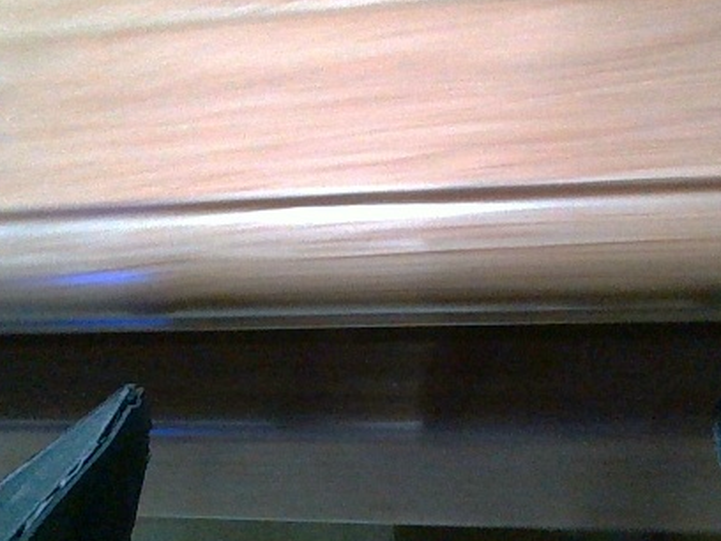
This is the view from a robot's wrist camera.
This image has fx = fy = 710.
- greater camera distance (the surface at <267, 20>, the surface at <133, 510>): The surface at <267, 20>.
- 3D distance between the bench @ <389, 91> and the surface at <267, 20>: 1.3 inches.
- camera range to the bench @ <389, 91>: 4.3 inches.
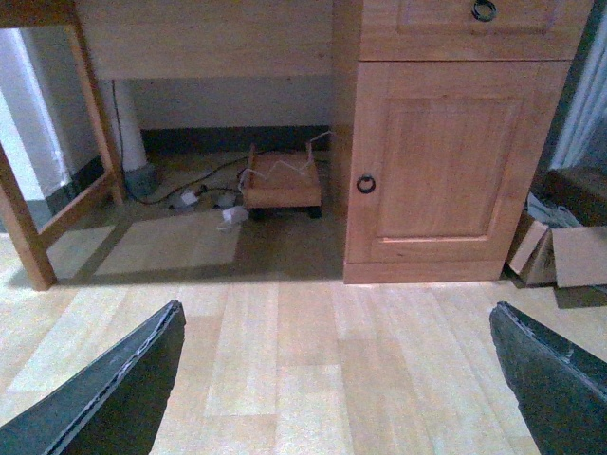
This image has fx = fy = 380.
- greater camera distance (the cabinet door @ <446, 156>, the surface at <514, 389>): The cabinet door @ <446, 156>.
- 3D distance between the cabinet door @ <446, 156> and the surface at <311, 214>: 21.8 inches.
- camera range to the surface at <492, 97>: 29.5 inches.
